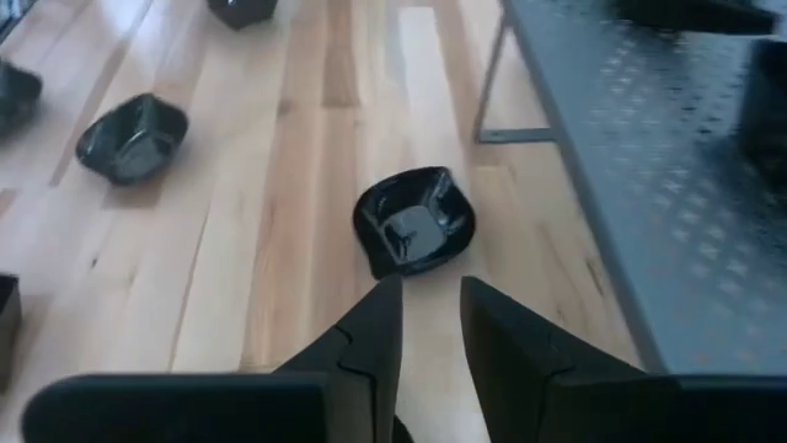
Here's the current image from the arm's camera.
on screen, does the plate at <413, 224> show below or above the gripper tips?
In the frame, the plate at <413, 224> is above the gripper tips.

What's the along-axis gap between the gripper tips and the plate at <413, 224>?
19.5 centimeters more.

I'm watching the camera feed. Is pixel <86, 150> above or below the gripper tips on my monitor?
Pixel <86, 150> appears above the gripper tips in the image.

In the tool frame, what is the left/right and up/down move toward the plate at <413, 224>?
Go 0.2 centimeters right and 5.3 centimeters down.

